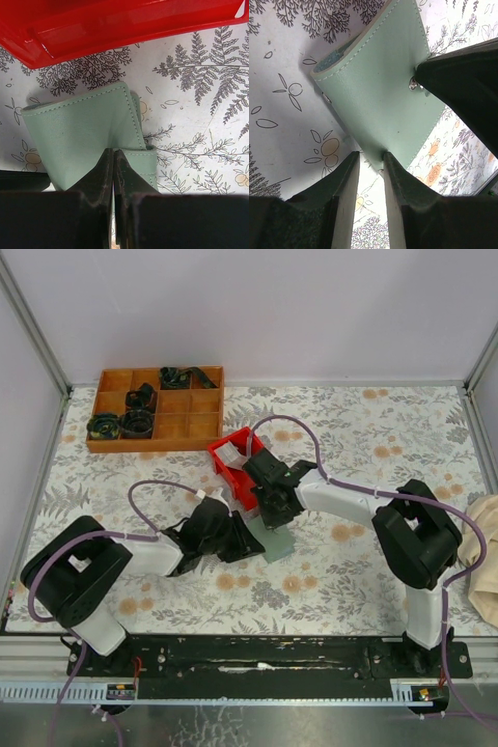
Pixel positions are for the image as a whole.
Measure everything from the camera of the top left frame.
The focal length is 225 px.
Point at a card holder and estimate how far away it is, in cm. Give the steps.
Position in the image: (74, 130)
Opposite edges: (42, 161), (143, 134)
Span in the image = √((143 - 42)² + (161 - 134)²) = 105 px
True span ≈ 7.6 cm
Distance from the camera = focal length × true span / span in the image = 225 × 7.6 / 105 = 16.3 cm
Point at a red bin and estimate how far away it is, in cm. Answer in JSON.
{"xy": [100, 26], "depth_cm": 9.7}
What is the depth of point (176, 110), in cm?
15.7
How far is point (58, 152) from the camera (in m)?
0.157
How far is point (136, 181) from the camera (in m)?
0.091
